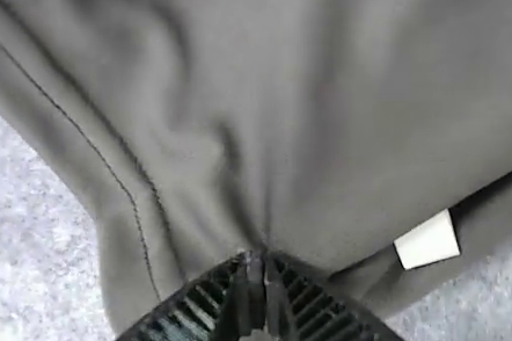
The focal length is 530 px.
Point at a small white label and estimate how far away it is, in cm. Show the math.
Pixel: (428, 240)
Opposite edges: (395, 250), (454, 232)
Apparent span = √((454 - 395)² + (250 - 232)²) = 62 px
Physical span ≈ 1.5 cm
Distance from the camera = focal length · physical span / apparent span = 530 · 1.5 / 62 = 12.8 cm
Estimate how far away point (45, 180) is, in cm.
15.5
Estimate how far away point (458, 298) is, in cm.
14.6
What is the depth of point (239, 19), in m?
0.136
